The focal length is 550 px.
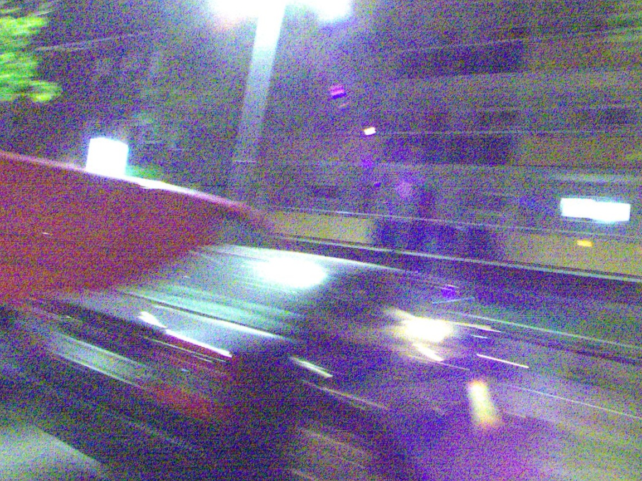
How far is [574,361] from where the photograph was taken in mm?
8672

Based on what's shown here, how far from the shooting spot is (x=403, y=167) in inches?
709

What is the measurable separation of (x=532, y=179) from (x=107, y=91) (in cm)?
2052

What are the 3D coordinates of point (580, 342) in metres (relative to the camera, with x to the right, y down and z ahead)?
(4.48, 1.70, 8.94)

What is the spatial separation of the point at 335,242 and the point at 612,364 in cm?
1193

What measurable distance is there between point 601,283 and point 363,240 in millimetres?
7714

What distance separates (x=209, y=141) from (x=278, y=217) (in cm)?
435

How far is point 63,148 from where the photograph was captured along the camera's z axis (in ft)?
96.7

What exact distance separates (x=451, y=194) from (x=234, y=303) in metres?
15.7

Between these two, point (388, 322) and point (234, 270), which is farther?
point (388, 322)

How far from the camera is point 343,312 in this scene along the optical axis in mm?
3197

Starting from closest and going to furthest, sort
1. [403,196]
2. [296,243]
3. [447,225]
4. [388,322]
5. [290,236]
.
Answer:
[388,322], [447,225], [403,196], [290,236], [296,243]

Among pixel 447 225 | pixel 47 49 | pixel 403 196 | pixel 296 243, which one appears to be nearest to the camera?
pixel 47 49

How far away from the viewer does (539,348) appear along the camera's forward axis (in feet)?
29.7

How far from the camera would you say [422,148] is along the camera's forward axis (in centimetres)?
1768

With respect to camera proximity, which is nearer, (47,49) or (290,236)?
(47,49)

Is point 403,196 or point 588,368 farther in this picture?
point 403,196

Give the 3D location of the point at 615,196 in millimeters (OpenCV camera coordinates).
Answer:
(8510, -1244, 14890)

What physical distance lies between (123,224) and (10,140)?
3720 centimetres

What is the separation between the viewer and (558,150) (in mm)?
14866

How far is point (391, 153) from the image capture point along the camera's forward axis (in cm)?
1839

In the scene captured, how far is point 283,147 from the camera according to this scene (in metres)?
21.5

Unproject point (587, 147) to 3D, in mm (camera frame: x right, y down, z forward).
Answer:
(7360, -2496, 14360)
